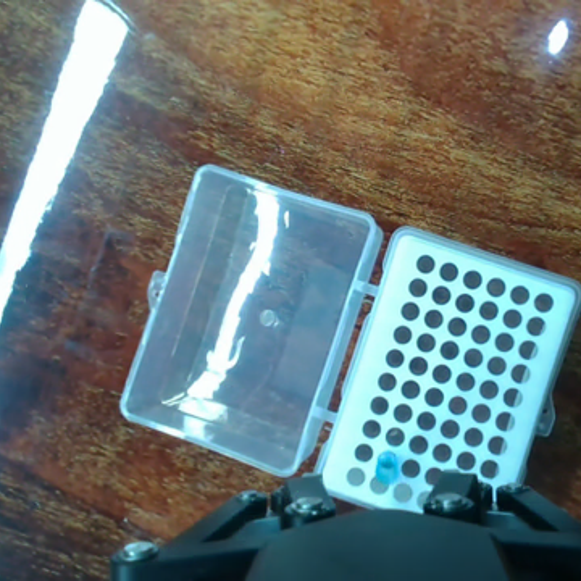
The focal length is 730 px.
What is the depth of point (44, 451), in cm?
36.7
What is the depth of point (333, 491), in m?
0.31
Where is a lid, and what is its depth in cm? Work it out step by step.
Pixel: (255, 305)
Edges: (213, 449), (294, 194)
Apparent size = √((294 - 213)² + (449 - 194)²) = 268 px
Physical size ≈ 12.8 cm
Depth = focal length · physical size / apparent size = 730 · 12.8 / 268 = 34.9 cm
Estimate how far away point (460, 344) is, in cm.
30.7
